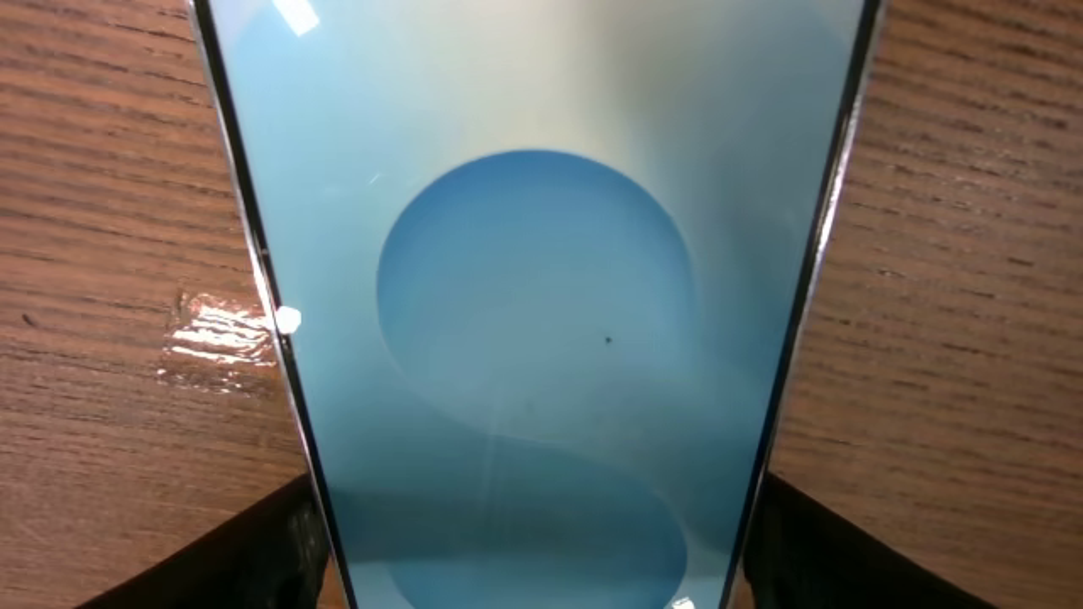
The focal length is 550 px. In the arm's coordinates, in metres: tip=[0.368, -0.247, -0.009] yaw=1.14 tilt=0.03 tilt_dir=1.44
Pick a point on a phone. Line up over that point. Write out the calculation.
Phone: at (538, 170)
Going straight down, the gripper lands at: (537, 500)
Error right in the image ~ 0.000 m
Error up in the image ~ 0.058 m
Image right, in the arm's axes = (cos(yaw), sin(yaw)) = (cos(1.14), sin(1.14)) = (0.418, 0.909)
Image up, in the arm's axes = (-sin(yaw), cos(yaw)) = (-0.909, 0.418)
Move = error right * image right + error up * image up = 0.000 * (0.418, 0.909) + 0.058 * (-0.909, 0.418) = (-0.053, 0.024) m
New position = tip + move = (0.368, -0.247) + (-0.053, 0.024) = (0.315, -0.223) m
Distance to move = sqrt((-0.053)**2 + 0.024**2) = 0.058 m
Lined up to begin with (within 0.02 m)? 0.058 >= 0.02, so no
